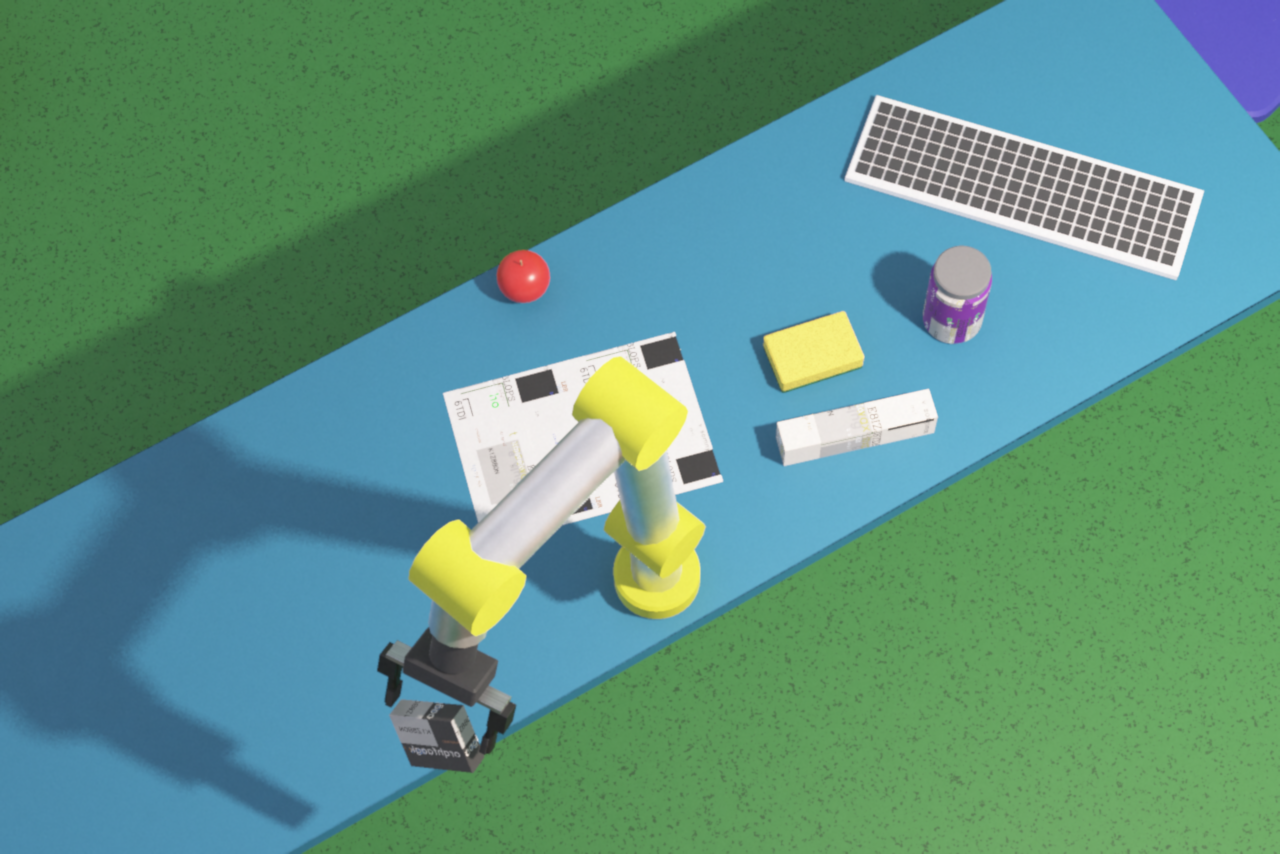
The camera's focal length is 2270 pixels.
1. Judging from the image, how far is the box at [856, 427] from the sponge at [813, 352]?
around 0.4 feet
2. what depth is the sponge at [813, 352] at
around 9.1 feet
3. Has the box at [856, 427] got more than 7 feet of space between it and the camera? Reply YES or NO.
YES
